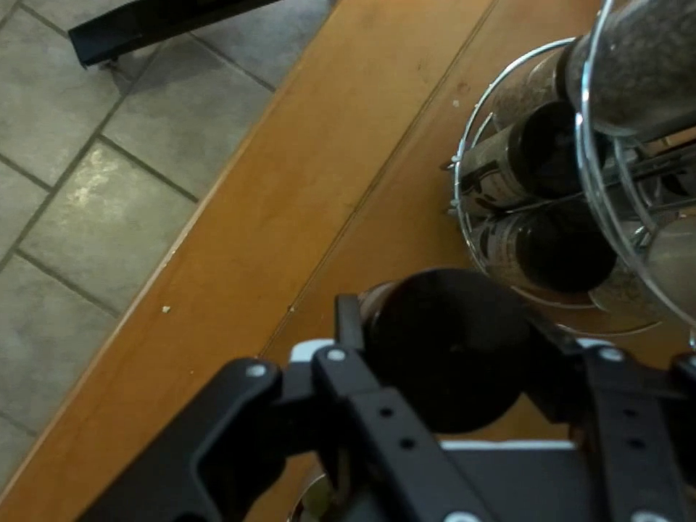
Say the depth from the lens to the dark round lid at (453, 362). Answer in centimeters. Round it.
13 cm
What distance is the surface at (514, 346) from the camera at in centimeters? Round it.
14 cm
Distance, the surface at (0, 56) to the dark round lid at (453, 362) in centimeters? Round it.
136 cm
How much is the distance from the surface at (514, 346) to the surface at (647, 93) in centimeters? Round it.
10 cm
